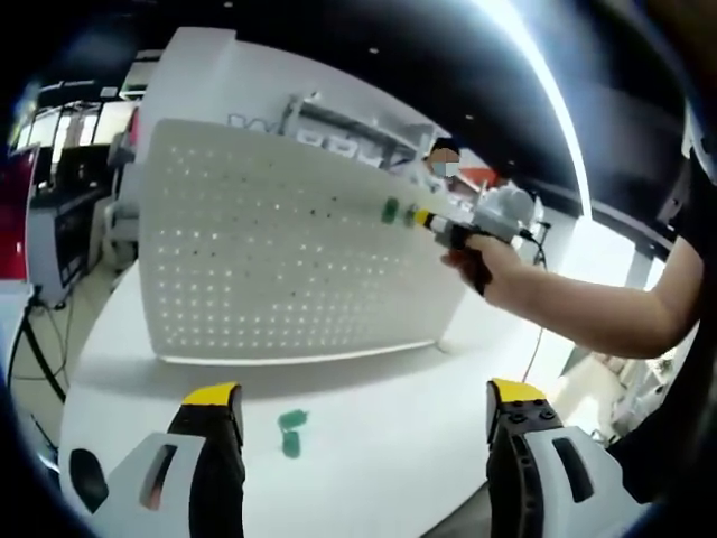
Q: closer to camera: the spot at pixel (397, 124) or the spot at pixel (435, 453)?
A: The spot at pixel (435, 453)
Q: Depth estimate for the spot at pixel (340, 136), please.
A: Around 8.2 ft
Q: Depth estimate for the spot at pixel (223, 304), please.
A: Around 1.0 ft
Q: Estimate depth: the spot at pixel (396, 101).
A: Around 8.6 ft
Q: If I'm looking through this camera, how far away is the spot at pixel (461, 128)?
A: Around 9.7 ft
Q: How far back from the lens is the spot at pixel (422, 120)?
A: Around 9.7 ft
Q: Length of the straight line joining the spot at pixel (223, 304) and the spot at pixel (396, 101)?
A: Around 11.2 ft
